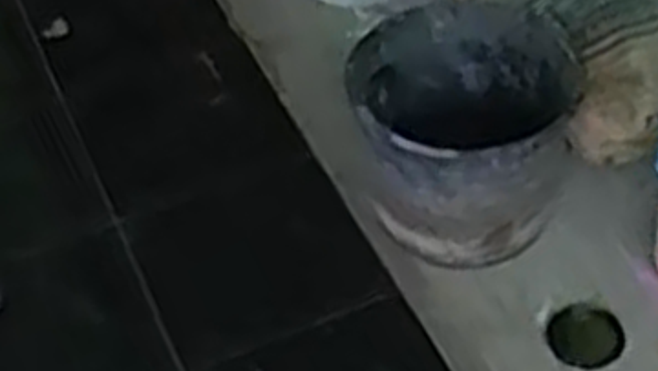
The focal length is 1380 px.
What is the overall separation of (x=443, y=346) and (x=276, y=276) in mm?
276

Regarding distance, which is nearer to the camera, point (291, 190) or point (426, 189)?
point (426, 189)

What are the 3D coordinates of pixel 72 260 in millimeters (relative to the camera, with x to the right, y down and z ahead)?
(-338, 99, 1879)

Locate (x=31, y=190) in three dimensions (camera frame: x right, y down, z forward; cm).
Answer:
(-39.6, 0.7, 190.3)

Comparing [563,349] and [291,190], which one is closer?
[563,349]

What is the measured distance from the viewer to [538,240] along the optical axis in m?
1.83

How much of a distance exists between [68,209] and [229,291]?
0.24 metres

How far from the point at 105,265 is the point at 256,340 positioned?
0.24 meters

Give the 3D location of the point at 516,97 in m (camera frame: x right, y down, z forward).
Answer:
(0.254, -0.119, 1.858)

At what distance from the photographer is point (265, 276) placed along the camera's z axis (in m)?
1.88

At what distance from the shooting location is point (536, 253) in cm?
182.5

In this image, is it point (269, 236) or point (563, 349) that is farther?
point (269, 236)

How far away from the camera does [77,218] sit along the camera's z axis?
6.177ft

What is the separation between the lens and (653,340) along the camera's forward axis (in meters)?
1.72

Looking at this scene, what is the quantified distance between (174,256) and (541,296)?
49.6cm

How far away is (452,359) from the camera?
1.72m

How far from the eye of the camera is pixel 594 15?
6.477ft

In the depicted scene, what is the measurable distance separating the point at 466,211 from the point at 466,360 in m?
0.19

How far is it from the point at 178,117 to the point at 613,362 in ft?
2.40

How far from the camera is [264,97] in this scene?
206.2 cm

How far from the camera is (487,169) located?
5.497 feet
